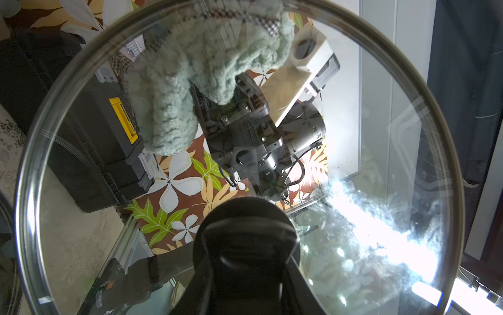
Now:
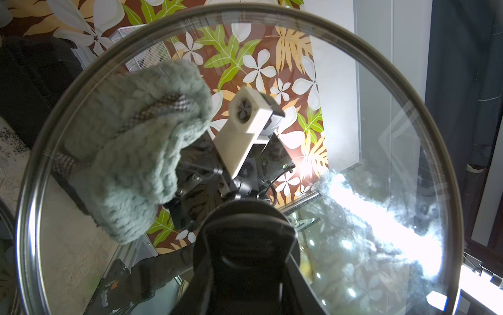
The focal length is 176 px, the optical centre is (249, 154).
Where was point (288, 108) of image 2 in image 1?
hidden
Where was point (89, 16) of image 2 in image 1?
[98, 12]
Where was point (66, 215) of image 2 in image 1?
[65, 212]
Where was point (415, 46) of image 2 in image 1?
[416, 60]
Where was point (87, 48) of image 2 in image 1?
hidden
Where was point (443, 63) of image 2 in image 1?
[443, 78]
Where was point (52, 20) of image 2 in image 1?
[60, 14]
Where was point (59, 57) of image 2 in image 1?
[68, 52]
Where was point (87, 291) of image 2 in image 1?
[82, 291]
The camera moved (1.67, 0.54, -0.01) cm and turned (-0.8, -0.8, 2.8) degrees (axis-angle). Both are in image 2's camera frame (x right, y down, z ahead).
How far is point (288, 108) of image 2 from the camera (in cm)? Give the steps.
Match in image 1: hidden, so can't triangulate
Depth ≈ 78.5 cm
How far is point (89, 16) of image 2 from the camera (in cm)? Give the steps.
Match in image 1: (98, 12)
Lens distortion: small, but non-square pixels can throw off triangulation
Depth ≈ 54.3 cm
